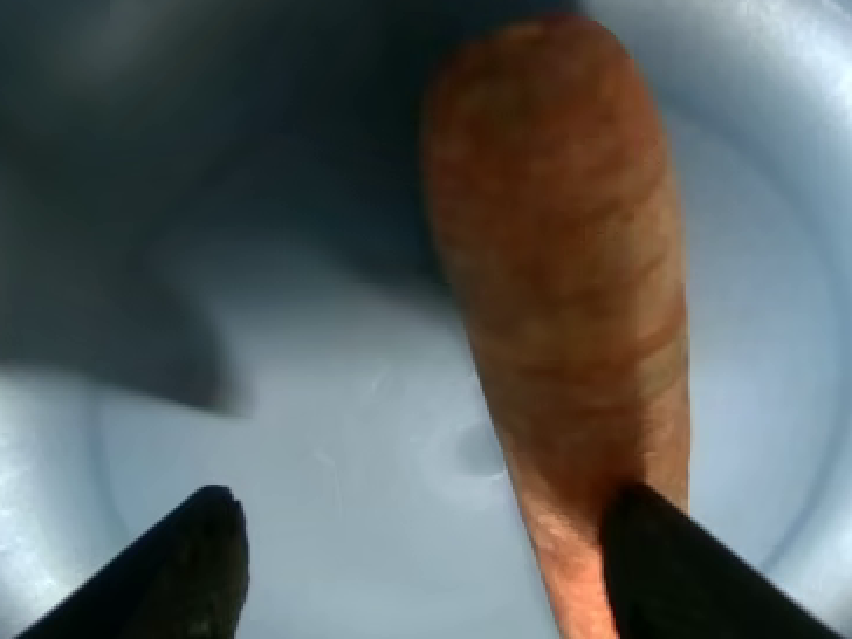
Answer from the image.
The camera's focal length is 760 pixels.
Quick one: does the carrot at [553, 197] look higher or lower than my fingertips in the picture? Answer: higher
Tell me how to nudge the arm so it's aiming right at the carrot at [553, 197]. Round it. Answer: 1 cm to the right, then 4 cm up
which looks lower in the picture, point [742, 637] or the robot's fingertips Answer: point [742, 637]
